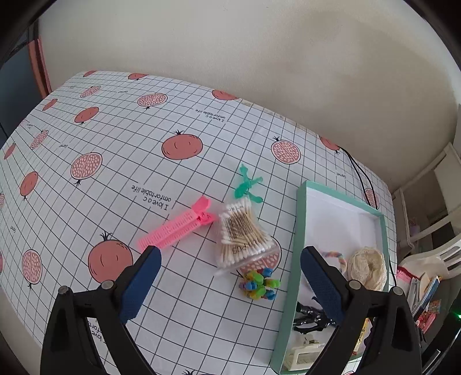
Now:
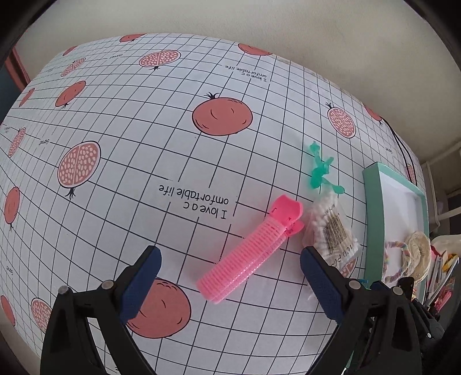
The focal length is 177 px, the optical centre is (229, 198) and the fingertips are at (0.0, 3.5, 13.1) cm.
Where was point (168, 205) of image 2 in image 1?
[134, 197]
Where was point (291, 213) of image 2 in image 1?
[203, 206]
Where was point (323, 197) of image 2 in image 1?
[236, 201]
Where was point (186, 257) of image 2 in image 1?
[137, 229]
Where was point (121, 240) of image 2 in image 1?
[102, 214]
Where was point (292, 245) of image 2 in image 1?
[210, 235]
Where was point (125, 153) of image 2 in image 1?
[117, 164]
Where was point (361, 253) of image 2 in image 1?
[284, 255]
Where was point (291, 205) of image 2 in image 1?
[203, 201]
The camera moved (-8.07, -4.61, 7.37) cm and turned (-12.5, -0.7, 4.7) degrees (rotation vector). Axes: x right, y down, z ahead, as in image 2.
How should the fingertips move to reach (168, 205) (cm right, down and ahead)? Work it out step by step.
Match in image 1: (134, 197)
Lens distortion: large, but it mostly cancels out here
With the camera's turn undone = (134, 197) rotated by (12.5, 0.7, -4.7) degrees = (134, 166)
Disparity in y = 166 - 205 = -39 px
Pixels from centre = 166 - 198 = -32 px
Depth = (focal length * move down - pixels from centre * move ahead) / disparity = (177 * (-4.61) - (-32) * 7.37) / (-39) = (-815.97 - (-235.84)) / (-39) = -580.13 / (-39) = 14.9 cm
Right of the camera ~ -5.4 cm
Down from the camera ~ 0.6 cm
Offset = (right, down, depth) - fingertips = (-5.4, 0.6, 14.9) - (0.0, 3.5, 13.1) = (-5.4, -2.9, 1.8) cm
Between the fingers? no
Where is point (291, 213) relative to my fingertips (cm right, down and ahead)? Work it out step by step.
Match in image 1: (203, 206)
Lens distortion: small
With the camera's turn undone = (203, 206) rotated by (12.5, 0.7, -4.7) degrees = (204, 169)
Disparity in x = 204 - 291 = -87 px
Pixels from centre = 204 - 229 = -25 px
Depth = (focal length * move right - pixels from centre * move ahead) / disparity = (177 * (-8.07) - (-25) * 7.37) / (-87) = (-1428.39 - (-184.25)) / (-87) = -1244.14 / (-87) = 14.3 cm
Right of the camera ~ 5.3 cm
Down from the camera ~ 1.3 cm
Offset = (right, down, depth) - fingertips = (5.3, 1.3, 14.3) - (0.0, 3.5, 13.1) = (5.3, -2.2, 1.2) cm
Between the fingers? no
